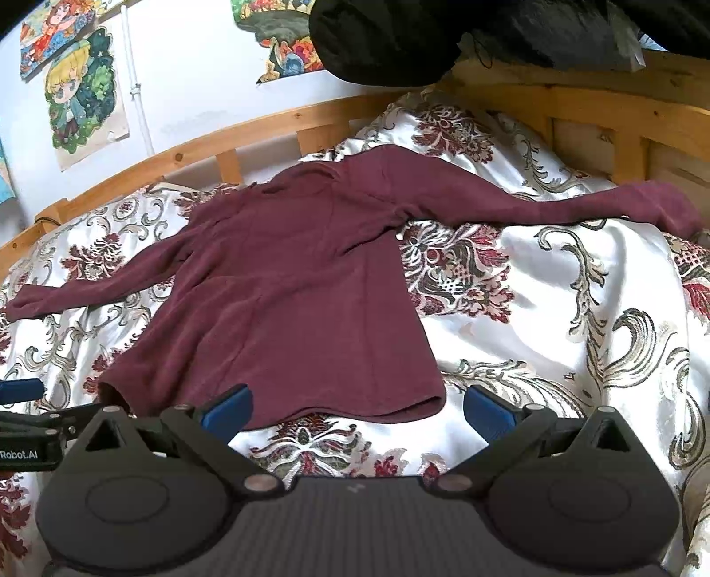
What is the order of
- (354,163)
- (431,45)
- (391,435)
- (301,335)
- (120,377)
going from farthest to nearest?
1. (354,163)
2. (431,45)
3. (301,335)
4. (120,377)
5. (391,435)

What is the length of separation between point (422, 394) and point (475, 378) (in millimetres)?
40

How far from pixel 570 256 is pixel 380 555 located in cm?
27.1

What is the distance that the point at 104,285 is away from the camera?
1.388 ft

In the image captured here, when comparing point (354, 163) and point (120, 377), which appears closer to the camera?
point (120, 377)

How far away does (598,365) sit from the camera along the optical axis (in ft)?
0.592

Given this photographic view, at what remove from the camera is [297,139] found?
0.675 m

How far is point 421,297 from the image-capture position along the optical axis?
0.313 m

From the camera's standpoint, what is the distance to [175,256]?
48.6 centimetres

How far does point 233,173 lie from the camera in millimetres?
670

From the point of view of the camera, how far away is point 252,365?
0.273 meters

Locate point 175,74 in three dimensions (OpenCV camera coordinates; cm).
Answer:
(-44.7, -56.8, 55.6)

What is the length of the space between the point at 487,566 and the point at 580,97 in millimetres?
520

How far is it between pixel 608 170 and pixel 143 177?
91.7cm

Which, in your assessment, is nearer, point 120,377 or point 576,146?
point 120,377

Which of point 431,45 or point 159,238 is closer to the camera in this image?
point 431,45

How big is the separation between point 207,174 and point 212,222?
0.779 ft

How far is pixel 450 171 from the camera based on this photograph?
1.359 feet

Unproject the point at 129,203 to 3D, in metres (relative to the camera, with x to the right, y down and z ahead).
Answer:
(-0.515, -0.234, 0.580)

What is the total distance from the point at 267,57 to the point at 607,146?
0.728 meters

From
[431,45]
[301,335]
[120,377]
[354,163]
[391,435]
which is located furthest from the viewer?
[354,163]

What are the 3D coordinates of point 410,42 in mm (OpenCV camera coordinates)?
(77, -398, 371)

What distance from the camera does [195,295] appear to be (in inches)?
13.49
